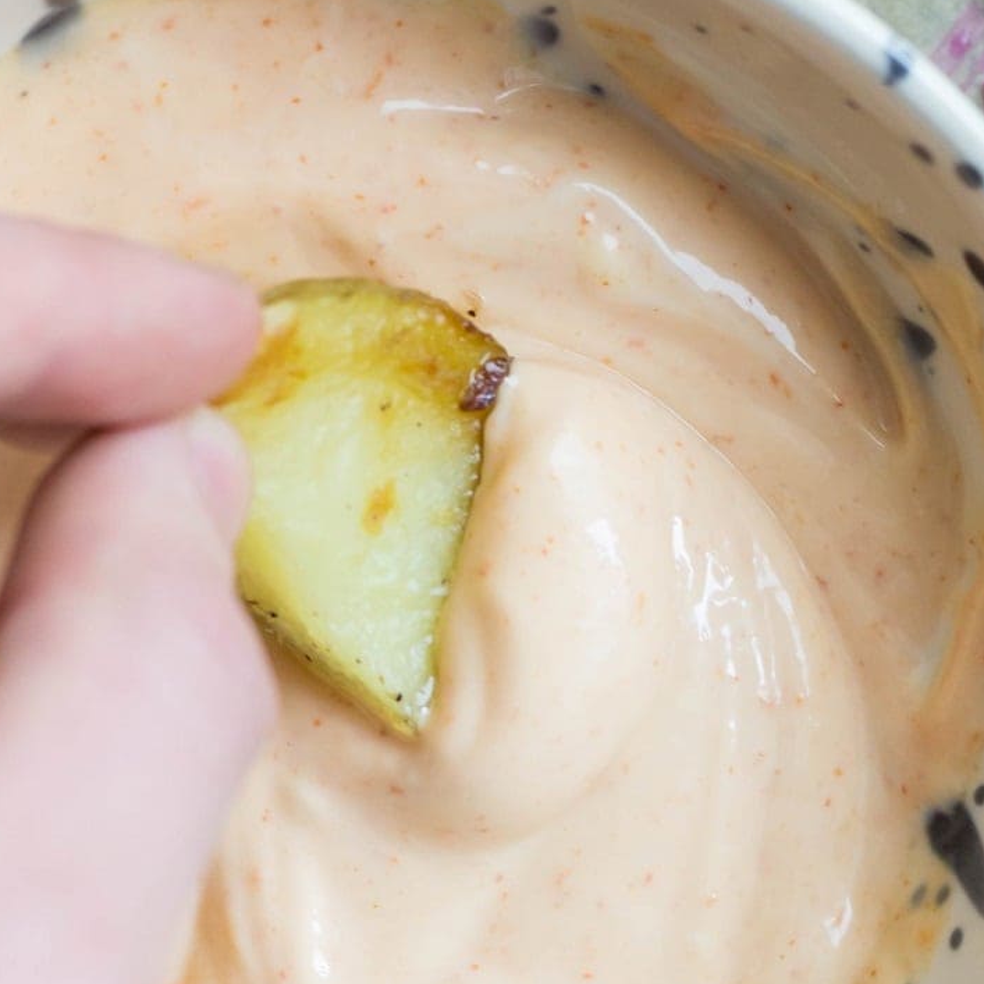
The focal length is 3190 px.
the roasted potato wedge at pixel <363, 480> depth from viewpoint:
280 mm
